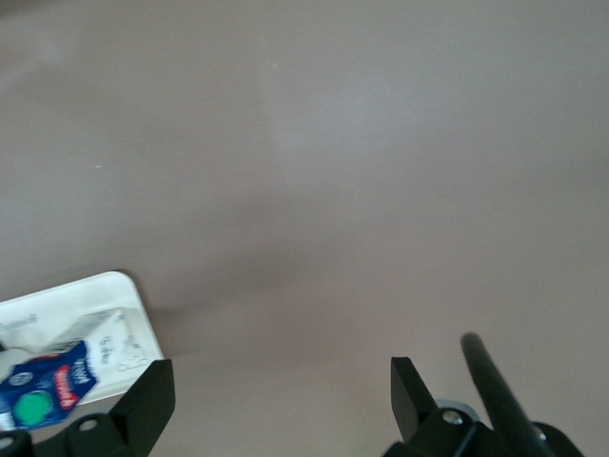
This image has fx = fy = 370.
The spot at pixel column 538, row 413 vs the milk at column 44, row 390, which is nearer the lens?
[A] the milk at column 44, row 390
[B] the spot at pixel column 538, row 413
[A]

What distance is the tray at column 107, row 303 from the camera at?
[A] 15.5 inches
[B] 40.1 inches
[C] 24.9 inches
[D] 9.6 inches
[C]

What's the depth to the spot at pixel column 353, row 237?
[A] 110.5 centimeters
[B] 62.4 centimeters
[B]

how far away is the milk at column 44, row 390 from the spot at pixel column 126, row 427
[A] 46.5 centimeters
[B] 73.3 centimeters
[A]

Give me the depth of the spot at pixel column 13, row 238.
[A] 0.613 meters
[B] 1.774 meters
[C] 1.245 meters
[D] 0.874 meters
[A]

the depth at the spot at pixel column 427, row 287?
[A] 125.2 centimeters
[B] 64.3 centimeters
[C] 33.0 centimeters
[B]

